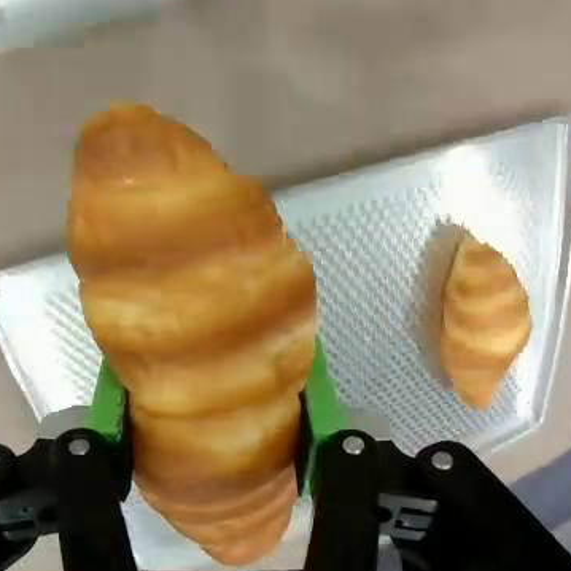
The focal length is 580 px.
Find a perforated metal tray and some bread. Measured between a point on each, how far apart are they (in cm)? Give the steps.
Perforated metal tray: pixel (376, 225), depth ~ 34.6 cm
Bread: pixel (199, 302), depth ~ 10.6 cm
Gap in the image plane ~ 10.4 cm
Depth gap = 34.6 - 10.6 = 24.0 cm
Total distance = sqrt(gap in the image plane**2 + depth gap**2) = sqrt(10.4**2 + 24.0**2) = 26.2 cm
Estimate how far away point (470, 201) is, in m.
0.356
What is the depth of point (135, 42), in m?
0.278
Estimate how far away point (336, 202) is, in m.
0.334
